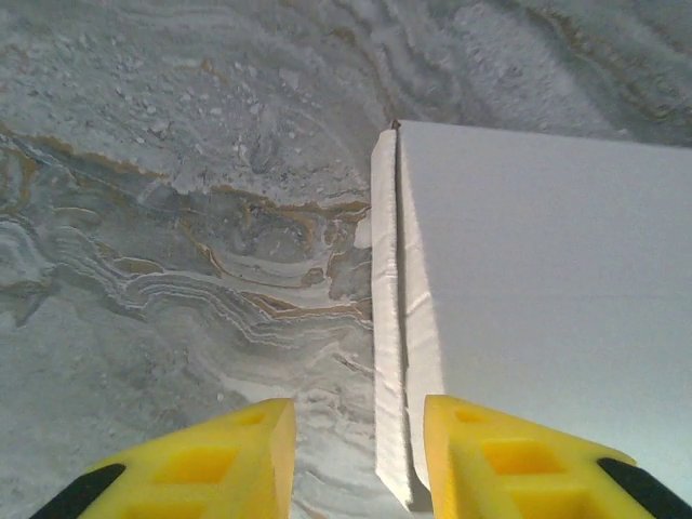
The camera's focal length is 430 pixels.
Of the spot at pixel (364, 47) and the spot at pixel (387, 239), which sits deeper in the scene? the spot at pixel (364, 47)
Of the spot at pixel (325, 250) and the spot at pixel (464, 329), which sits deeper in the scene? the spot at pixel (325, 250)
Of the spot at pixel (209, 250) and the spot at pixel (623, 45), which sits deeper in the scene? the spot at pixel (623, 45)
